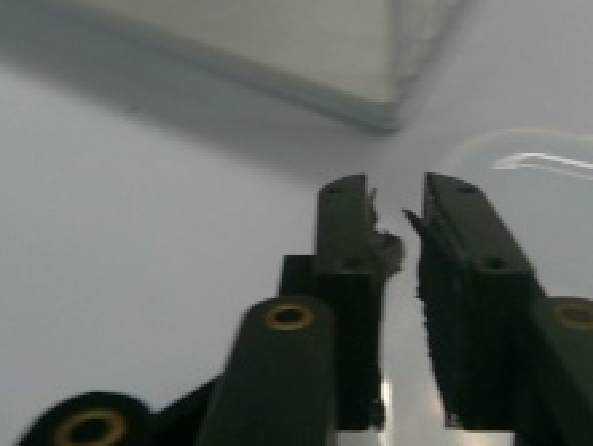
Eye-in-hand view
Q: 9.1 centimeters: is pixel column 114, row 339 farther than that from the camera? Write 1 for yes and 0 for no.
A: 1
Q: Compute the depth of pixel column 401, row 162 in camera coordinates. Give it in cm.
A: 24.0
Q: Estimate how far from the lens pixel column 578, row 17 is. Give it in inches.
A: 10.6
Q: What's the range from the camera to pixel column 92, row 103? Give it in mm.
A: 282
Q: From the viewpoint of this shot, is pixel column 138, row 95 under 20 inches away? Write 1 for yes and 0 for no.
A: 1
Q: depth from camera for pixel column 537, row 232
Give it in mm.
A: 215
